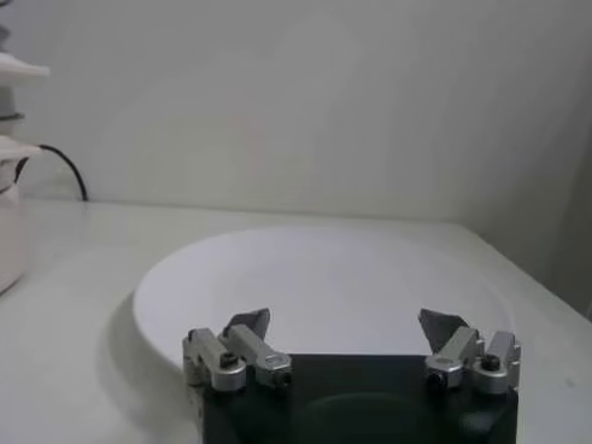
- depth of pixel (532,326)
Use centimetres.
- 34.4 centimetres, roughly.
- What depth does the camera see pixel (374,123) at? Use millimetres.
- It's roughly 628 millimetres from the lens.
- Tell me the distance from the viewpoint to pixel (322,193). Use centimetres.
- About 66.3 centimetres.
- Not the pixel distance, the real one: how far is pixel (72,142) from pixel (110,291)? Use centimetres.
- They're about 37.1 centimetres apart.
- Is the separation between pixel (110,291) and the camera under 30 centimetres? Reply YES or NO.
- NO
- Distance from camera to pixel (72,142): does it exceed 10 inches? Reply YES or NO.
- YES
